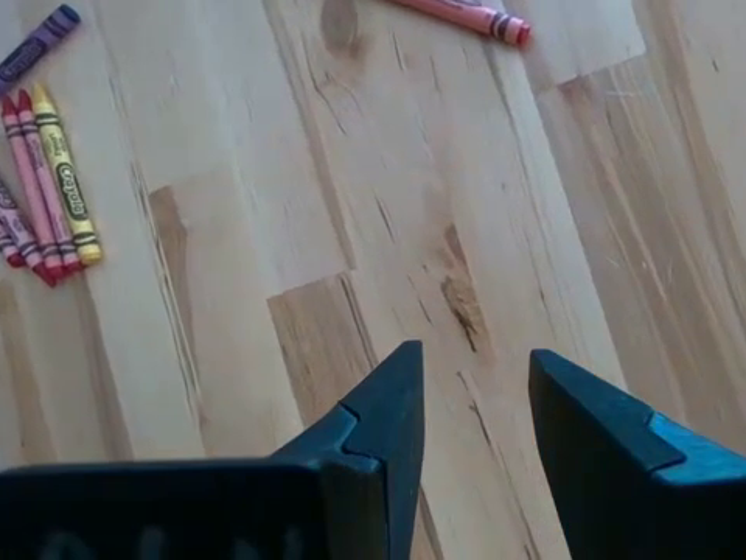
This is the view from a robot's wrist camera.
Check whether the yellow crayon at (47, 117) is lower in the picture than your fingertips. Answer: No
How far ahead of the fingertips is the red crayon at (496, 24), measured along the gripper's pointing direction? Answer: Around 12.0cm
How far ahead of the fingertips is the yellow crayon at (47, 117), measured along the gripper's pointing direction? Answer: Around 15.6cm
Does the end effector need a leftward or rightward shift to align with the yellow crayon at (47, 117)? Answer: Left
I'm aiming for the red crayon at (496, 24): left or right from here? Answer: Right
